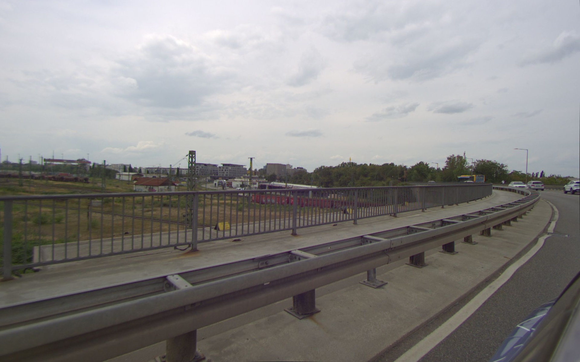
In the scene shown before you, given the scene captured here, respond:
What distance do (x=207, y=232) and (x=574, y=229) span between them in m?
44.2

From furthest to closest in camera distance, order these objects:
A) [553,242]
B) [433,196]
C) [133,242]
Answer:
[133,242]
[433,196]
[553,242]

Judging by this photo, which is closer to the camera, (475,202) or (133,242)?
(475,202)

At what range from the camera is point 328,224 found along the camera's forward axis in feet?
26.1

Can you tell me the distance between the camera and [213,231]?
156 ft

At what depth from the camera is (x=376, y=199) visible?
8.92m

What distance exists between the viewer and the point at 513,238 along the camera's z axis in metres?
7.22

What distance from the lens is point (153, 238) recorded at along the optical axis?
42.0 metres

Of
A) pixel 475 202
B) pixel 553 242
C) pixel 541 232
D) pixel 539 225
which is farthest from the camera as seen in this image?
pixel 475 202

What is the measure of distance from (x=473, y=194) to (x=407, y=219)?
34.5 feet

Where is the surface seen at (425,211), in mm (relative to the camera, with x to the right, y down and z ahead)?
(5280, 1225, 11340)

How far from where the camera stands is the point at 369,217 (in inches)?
367

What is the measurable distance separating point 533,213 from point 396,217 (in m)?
7.15

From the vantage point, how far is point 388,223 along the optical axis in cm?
841

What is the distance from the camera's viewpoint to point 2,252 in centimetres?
2966

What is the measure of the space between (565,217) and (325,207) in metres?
11.5

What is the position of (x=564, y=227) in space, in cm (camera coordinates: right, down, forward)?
(890, 152, 958)

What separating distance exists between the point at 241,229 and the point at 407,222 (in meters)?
45.6

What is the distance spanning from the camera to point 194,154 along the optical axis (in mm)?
23418

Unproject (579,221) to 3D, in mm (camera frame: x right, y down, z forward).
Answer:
(10810, 1547, 11044)

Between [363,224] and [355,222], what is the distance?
41 cm

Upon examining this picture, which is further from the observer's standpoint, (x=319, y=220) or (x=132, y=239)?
(x=132, y=239)

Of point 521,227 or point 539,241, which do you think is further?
point 521,227
